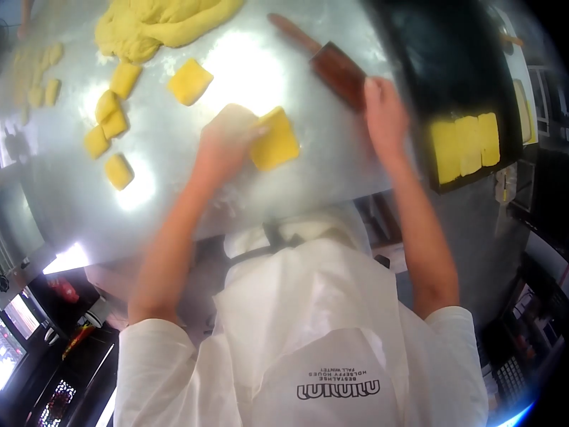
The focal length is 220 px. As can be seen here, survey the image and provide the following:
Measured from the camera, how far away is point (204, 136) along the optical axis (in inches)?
10.76

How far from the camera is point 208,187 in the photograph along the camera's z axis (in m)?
0.284

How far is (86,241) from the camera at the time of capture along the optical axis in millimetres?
721

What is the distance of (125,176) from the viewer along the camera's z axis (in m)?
0.388

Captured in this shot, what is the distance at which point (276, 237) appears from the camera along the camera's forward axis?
376 millimetres
